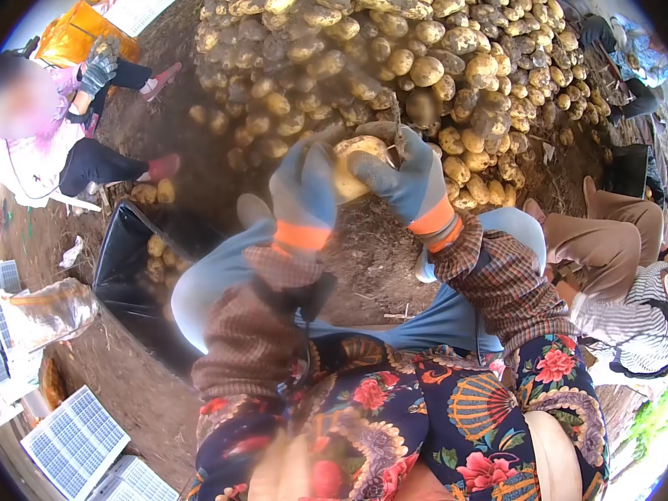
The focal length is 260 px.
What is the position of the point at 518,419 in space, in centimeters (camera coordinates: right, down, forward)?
(16.5, 15.0, 14.6)

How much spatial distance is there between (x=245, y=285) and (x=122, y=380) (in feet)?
4.621

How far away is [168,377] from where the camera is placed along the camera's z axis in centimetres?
83.8

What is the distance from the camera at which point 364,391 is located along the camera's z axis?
0.241 m

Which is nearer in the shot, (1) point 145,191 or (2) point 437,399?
(2) point 437,399

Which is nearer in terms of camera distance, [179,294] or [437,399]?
[437,399]

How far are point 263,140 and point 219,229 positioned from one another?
0.315m

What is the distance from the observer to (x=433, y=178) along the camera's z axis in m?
0.243

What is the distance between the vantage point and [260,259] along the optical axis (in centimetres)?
26.0

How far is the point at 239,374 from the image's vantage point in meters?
0.267

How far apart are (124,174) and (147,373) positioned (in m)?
0.889

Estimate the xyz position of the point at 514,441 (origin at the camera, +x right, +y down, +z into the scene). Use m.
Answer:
(0.151, 0.158, 0.127)

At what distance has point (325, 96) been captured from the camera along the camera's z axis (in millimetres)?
650

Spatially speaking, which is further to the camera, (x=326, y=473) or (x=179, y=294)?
(x=179, y=294)

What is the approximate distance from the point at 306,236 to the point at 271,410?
0.672 feet

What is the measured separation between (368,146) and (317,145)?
52mm

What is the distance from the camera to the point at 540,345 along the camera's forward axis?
211 millimetres

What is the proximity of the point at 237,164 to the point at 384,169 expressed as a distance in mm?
669

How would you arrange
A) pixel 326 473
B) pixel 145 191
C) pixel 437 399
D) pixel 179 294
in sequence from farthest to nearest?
pixel 145 191 > pixel 179 294 > pixel 437 399 > pixel 326 473

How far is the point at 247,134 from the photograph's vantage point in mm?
717

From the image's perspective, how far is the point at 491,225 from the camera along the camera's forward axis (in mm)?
334

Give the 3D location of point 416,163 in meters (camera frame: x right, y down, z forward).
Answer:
(0.083, -0.088, 0.239)

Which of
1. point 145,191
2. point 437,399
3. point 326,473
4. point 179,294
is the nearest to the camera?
point 326,473
